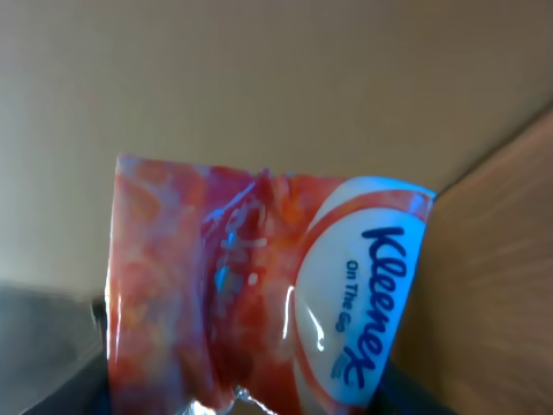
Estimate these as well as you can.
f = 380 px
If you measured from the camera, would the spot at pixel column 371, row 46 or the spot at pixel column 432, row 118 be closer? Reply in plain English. It looks like the spot at pixel column 371, row 46 is nearer.
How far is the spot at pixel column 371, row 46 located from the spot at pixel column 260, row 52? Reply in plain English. Around 6.0 centimeters.
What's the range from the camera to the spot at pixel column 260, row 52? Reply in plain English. About 19.5 centimeters from the camera.
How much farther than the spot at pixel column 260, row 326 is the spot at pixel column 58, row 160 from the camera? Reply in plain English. Around 20.8 centimeters deeper.
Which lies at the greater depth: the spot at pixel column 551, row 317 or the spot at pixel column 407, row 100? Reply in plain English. The spot at pixel column 551, row 317 lies farther out.
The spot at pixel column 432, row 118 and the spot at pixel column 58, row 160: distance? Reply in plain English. 29.8 centimeters or so.
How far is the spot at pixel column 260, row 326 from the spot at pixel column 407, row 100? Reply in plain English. It's about 24.3 centimeters.
